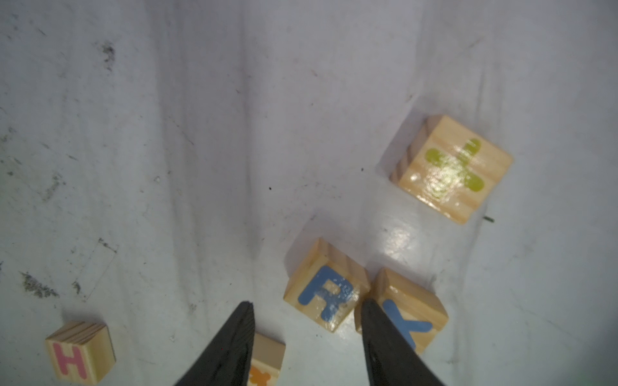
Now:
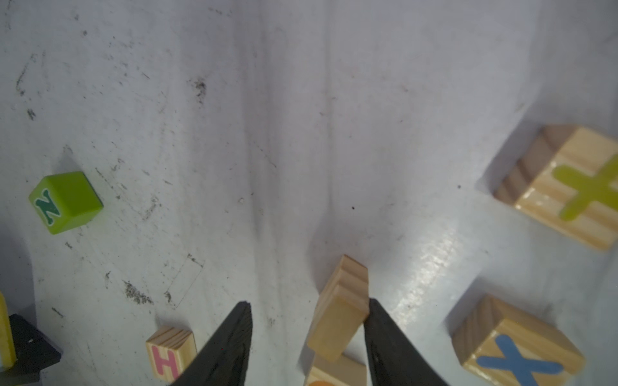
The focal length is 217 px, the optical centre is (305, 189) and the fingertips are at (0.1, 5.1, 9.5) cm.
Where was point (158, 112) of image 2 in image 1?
[58, 75]
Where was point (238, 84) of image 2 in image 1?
[150, 52]
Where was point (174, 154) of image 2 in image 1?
[80, 126]
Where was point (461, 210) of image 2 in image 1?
[365, 192]
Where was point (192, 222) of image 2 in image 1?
[103, 202]
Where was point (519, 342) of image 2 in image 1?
[401, 305]
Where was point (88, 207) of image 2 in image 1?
out of view
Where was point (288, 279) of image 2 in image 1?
[209, 262]
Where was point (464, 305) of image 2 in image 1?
[367, 278]
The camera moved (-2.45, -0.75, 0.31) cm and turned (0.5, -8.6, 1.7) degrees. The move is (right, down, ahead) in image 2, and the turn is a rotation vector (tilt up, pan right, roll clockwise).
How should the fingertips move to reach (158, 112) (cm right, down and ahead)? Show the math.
In image 1: (58, 75)
Lens distortion: small
Without the rotation = (58, 75) rotated by (-0.5, 8.6, -1.7) degrees = (120, 99)
Disparity in x = 120 - 158 = -38 px
Pixels from centre = 120 - 305 = -185 px
Depth = (focal length * move right - pixels from centre * move ahead) / disparity = (217 * (-2.45) - (-185) * 0.31) / (-38) = (-531.65 - (-57.35)) / (-38) = -474.3 / (-38) = 12.5 cm
Right of the camera: about -8.5 cm
Down from the camera: about -4.2 cm
From the fingertips = (right, down, depth) - fingertips = (-8.5, -4.2, 12.5) - (0.1, 5.1, 9.5) = (-8.6, -9.3, 3.0) cm
Between the fingers? no
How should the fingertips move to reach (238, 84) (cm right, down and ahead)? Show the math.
In image 1: (150, 52)
Lens distortion: small
Without the rotation = (150, 52) rotated by (-0.5, 8.6, -1.7) degrees = (192, 70)
Disparity in x = 192 - 238 = -46 px
Pixels from centre = 192 - 305 = -113 px
Depth = (focal length * move right - pixels from centre * move ahead) / disparity = (217 * (-2.45) - (-113) * 0.31) / (-46) = (-531.65 - (-35.03)) / (-46) = -496.62 / (-46) = 10.8 cm
Right of the camera: about -3.3 cm
Down from the camera: about -4.9 cm
From the fingertips = (right, down, depth) - fingertips = (-3.3, -4.9, 10.8) - (0.1, 5.1, 9.5) = (-3.4, -10.0, 1.3) cm
Between the fingers? no
